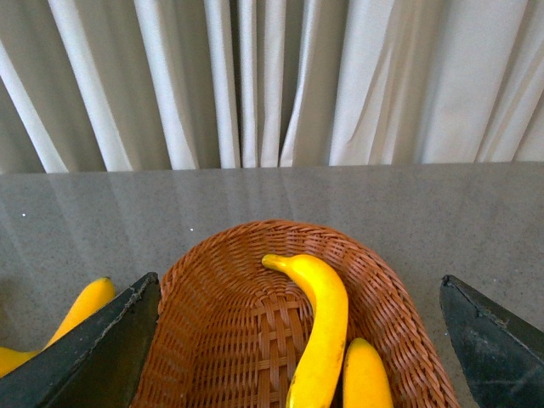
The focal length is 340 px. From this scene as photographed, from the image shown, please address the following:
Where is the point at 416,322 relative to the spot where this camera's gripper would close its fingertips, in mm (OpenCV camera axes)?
(113, 73, 181)

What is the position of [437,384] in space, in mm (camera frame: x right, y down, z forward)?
(116, 124, 235)

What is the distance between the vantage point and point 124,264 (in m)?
0.45

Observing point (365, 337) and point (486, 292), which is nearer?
point (365, 337)

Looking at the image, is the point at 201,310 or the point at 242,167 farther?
the point at 242,167

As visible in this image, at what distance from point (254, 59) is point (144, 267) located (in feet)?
1.18

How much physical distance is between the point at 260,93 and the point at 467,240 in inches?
15.67

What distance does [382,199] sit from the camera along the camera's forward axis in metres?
0.57

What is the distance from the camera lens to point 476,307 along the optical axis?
0.08 m

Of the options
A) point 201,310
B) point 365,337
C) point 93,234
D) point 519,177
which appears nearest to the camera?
point 365,337

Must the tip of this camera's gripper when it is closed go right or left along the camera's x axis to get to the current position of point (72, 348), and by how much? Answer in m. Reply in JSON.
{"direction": "left", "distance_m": 0.048}

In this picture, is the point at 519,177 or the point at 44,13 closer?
the point at 44,13

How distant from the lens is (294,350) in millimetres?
317

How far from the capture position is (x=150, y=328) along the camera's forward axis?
9.1cm

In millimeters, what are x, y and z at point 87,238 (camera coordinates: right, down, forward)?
(-273, 45, 496)

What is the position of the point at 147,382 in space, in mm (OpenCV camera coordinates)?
(-97, 136, 262)

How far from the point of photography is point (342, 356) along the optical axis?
277mm

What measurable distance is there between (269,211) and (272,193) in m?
0.06

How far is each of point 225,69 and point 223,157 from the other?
0.17 metres

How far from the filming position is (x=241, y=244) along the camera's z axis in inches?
15.53

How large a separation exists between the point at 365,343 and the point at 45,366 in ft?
0.90

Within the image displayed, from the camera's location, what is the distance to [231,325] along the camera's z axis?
34.4 cm

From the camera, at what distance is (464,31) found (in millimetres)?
518

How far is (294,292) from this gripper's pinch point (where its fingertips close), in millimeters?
284

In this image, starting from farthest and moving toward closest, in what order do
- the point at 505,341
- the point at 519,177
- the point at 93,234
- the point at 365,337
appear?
1. the point at 519,177
2. the point at 93,234
3. the point at 365,337
4. the point at 505,341

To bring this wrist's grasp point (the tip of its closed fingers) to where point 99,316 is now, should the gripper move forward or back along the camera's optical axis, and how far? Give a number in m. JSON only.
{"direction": "back", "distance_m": 0.024}

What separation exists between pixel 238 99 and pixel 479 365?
585mm
